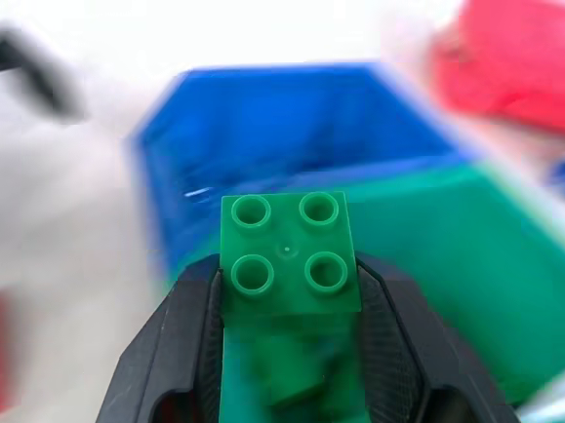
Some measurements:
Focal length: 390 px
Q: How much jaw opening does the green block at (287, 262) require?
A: 1.2 inches
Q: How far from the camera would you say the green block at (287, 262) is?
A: 3.5 inches
